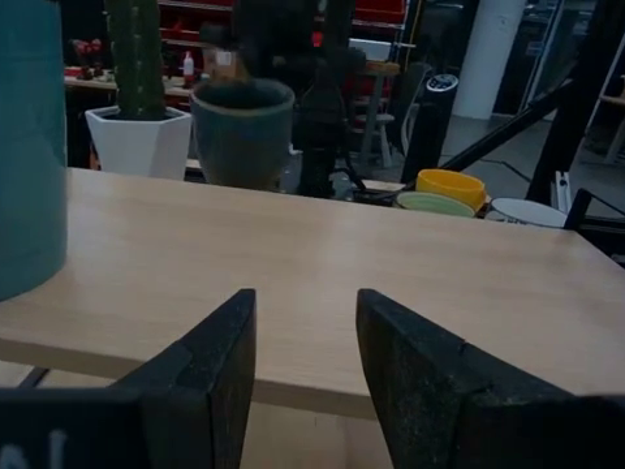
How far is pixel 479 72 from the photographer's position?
4500 millimetres

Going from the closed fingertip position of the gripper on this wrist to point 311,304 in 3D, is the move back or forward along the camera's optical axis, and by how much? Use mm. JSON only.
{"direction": "forward", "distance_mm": 87}

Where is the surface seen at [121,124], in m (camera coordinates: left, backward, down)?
(0.237, -0.505, -0.137)

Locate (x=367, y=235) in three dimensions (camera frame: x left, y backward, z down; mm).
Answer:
(-36, -282, 0)

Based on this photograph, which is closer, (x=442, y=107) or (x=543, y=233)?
(x=543, y=233)

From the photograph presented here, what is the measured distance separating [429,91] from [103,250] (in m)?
1.637

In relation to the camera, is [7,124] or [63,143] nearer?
[7,124]

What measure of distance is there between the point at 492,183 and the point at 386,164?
1048 millimetres

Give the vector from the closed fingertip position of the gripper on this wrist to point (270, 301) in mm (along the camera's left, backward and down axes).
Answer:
(20, -84, 11)

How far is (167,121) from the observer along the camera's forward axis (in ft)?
1.744

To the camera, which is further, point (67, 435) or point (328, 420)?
point (328, 420)

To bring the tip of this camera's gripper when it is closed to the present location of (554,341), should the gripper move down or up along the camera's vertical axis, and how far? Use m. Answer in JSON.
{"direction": "down", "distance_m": 0.028}

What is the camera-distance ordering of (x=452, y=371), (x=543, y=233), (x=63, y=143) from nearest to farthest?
(x=452, y=371) < (x=63, y=143) < (x=543, y=233)

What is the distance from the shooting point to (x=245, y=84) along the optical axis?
0.435 m

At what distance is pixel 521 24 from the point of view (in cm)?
451.0

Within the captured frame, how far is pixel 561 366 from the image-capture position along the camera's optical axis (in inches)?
7.20

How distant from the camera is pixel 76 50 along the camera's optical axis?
8.198ft

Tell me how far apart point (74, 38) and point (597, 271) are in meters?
3.170

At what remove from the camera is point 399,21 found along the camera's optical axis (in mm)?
3061

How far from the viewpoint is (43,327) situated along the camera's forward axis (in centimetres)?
15.4

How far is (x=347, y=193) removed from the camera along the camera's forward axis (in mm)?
690

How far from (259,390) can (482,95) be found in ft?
16.477

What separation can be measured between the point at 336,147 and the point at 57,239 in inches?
20.05

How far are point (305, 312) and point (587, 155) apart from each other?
213.12 inches

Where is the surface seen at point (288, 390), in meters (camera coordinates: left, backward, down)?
(0.009, -0.150, 0.056)

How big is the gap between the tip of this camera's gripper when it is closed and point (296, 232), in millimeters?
159

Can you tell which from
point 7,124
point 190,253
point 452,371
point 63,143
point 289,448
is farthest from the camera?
point 289,448
